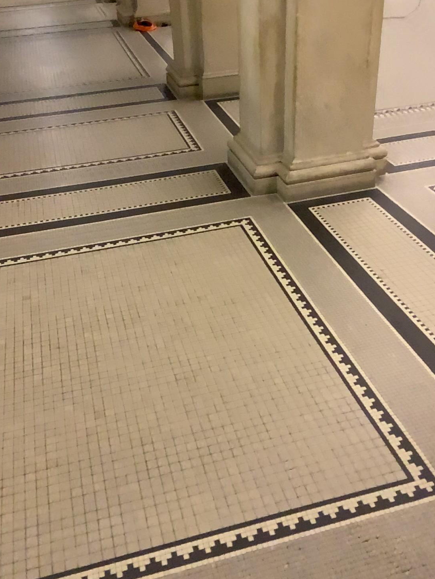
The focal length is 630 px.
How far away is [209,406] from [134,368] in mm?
471

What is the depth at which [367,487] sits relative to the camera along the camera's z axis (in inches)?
98.8

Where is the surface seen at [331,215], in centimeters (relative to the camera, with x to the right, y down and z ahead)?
(81, -52, 443)

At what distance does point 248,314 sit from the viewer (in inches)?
138

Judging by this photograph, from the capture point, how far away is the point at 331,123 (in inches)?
176

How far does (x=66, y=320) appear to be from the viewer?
3.54 m

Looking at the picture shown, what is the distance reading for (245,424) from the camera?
2823 millimetres

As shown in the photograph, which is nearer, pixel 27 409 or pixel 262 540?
pixel 262 540

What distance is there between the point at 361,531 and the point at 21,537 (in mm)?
1246

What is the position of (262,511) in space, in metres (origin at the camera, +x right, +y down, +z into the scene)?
(0.17, 0.84, 2.44)

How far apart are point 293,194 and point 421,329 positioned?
1.71 m

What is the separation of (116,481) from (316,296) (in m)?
1.59

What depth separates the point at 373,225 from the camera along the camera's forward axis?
4.29m

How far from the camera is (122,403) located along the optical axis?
9.72ft

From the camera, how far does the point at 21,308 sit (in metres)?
3.67

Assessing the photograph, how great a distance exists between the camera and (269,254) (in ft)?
13.2

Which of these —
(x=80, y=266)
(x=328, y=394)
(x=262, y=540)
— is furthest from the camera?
(x=80, y=266)

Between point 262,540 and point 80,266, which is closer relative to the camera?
point 262,540

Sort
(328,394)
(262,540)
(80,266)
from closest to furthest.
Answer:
(262,540), (328,394), (80,266)

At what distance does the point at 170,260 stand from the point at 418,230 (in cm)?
166

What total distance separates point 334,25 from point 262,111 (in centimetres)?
78

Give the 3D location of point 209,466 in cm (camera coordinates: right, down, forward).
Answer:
(-3, 73, 264)
